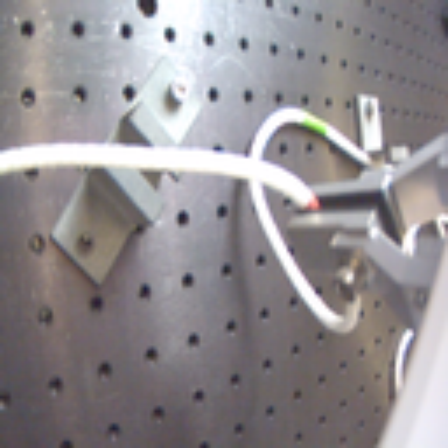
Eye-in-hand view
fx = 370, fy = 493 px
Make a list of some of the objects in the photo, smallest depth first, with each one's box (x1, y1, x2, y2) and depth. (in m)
small metal plate: [116, 60, 203, 147], 0.148 m
gray metal bracket: [52, 60, 203, 284], 0.160 m
small metal plate: [52, 168, 161, 284], 0.160 m
small metal plate: [357, 94, 382, 154], 0.276 m
white cable: [396, 329, 413, 396], 0.311 m

